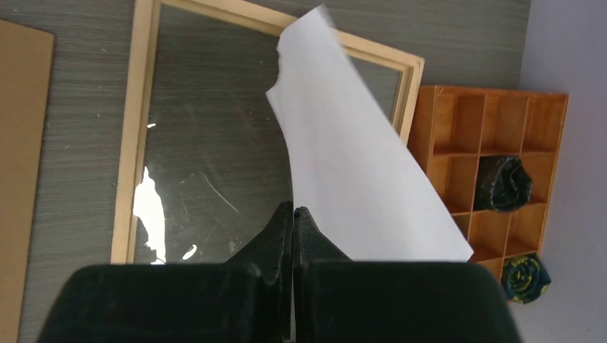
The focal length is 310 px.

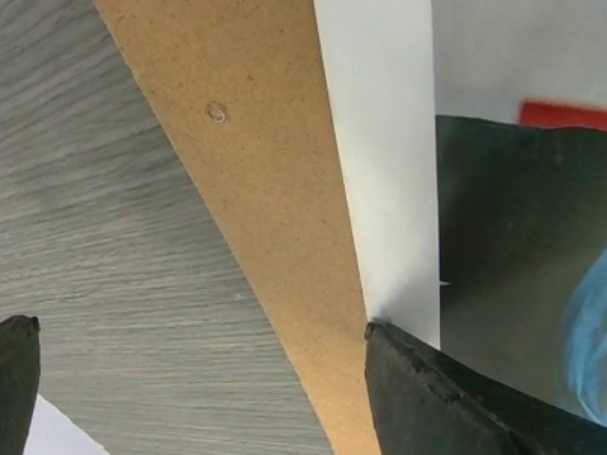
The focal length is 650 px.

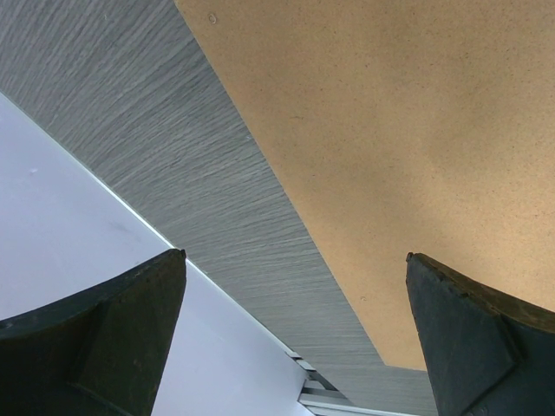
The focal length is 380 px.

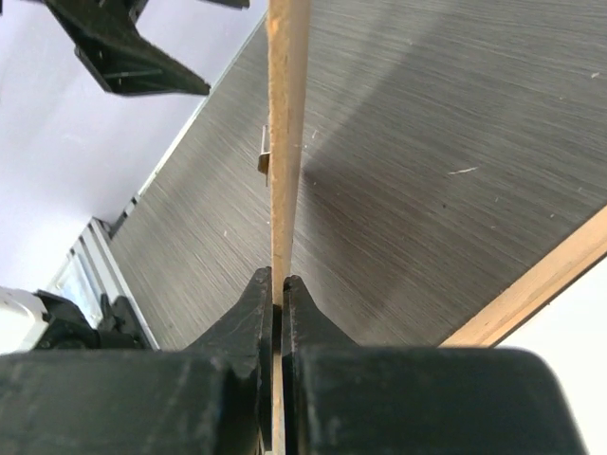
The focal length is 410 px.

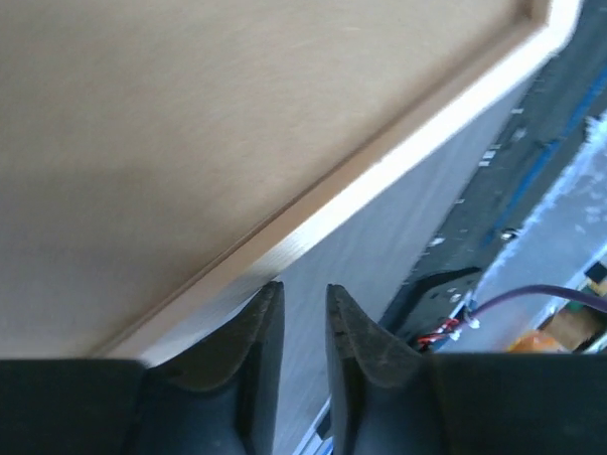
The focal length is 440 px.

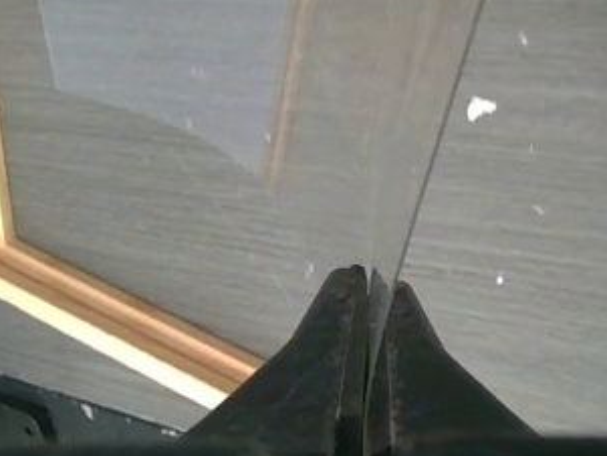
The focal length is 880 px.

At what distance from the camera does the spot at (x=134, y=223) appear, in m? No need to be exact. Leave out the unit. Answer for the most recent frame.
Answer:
0.38
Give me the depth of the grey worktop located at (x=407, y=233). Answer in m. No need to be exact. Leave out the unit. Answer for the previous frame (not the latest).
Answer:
0.22
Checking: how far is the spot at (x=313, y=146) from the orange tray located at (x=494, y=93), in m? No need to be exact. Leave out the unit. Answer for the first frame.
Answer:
0.30
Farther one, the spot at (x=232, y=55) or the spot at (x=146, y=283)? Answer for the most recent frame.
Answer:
spot at (x=146, y=283)
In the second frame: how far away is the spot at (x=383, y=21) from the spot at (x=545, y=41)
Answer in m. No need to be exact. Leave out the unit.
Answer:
0.02
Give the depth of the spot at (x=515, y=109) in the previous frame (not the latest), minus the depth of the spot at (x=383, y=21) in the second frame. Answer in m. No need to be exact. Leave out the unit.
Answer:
0.10
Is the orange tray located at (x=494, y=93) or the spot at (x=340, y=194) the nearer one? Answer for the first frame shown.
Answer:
spot at (x=340, y=194)
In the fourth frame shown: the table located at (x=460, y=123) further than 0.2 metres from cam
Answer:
yes
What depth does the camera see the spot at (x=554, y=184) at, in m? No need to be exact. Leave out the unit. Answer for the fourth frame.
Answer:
0.33
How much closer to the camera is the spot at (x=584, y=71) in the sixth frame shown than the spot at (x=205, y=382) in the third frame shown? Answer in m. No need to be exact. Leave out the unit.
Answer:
0.17
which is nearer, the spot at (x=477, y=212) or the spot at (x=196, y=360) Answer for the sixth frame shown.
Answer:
spot at (x=477, y=212)
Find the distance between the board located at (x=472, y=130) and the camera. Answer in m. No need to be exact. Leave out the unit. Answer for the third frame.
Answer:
0.14
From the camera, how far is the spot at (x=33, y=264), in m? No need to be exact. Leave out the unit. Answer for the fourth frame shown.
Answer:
0.72
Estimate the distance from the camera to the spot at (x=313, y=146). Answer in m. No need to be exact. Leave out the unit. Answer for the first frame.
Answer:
0.28
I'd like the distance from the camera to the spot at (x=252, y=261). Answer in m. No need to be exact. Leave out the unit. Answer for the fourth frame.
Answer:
0.48
